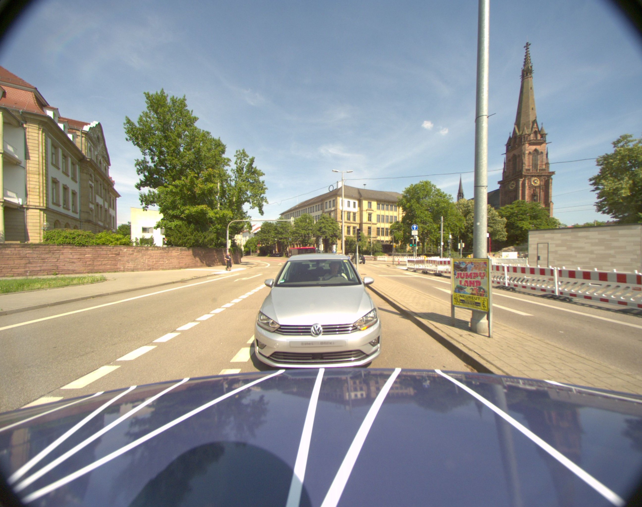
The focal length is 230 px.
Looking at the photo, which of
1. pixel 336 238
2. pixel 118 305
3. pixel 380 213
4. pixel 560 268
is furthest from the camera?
pixel 380 213

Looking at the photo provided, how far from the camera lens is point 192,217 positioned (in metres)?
25.1

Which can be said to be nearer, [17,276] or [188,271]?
[17,276]

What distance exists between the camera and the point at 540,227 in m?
66.2

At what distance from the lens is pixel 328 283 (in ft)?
15.7

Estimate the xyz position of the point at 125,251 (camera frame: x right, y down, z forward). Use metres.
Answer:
(-16.65, -0.41, 19.06)

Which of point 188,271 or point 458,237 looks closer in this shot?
point 188,271

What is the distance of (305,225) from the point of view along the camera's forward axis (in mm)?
73292

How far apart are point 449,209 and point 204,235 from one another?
174 feet

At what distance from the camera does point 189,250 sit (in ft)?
79.8

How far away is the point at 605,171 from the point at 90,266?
71.4 metres

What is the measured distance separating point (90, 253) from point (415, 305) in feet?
75.9

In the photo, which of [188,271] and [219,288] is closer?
[219,288]

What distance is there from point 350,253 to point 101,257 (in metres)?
56.7

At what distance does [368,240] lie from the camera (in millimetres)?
65173

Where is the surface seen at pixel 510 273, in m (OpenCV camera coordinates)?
(8.19, 0.78, 9.81)

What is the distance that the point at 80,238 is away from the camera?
55.6 ft

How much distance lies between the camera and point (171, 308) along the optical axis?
7505 millimetres

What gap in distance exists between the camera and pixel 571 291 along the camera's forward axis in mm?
10657

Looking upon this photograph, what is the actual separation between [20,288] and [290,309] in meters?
14.3

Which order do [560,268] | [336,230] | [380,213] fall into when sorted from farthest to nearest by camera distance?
[380,213], [336,230], [560,268]

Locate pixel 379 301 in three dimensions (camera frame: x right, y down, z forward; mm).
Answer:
(1951, 1552, 7681)

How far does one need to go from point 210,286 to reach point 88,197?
36.5m
